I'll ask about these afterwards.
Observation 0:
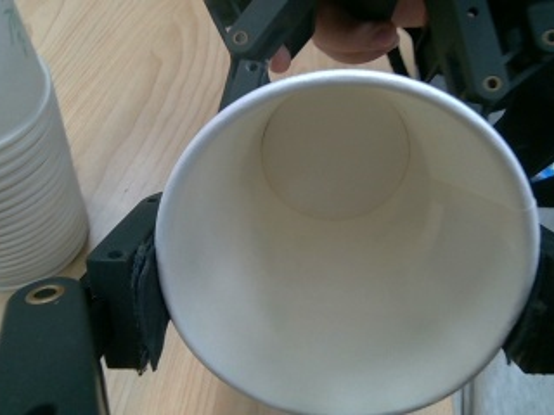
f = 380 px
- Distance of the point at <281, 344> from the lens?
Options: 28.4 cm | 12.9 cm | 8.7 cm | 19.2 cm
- 8.7 cm
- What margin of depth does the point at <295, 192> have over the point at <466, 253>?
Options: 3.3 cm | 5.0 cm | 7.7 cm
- 5.0 cm
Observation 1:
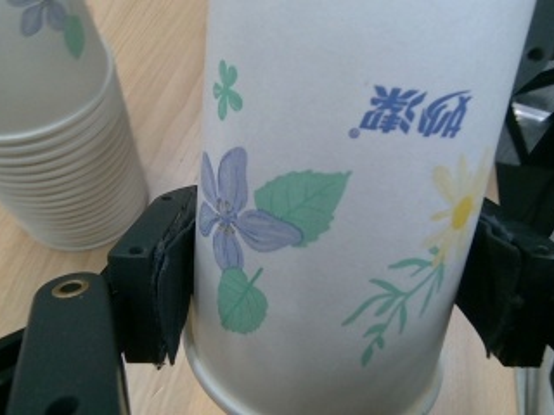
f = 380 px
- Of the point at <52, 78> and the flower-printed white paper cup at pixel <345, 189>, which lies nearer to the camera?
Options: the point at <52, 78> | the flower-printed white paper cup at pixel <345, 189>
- the flower-printed white paper cup at pixel <345, 189>
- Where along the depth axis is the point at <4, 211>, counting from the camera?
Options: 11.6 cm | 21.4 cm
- 21.4 cm
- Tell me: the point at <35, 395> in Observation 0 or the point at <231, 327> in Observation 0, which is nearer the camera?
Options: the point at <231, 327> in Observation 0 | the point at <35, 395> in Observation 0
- the point at <35, 395> in Observation 0
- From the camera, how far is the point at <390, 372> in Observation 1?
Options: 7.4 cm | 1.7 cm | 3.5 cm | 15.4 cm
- 7.4 cm
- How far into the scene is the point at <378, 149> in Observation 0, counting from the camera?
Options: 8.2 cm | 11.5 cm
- 11.5 cm
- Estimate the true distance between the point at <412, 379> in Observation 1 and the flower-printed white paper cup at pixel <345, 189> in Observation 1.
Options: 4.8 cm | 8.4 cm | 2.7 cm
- 4.8 cm
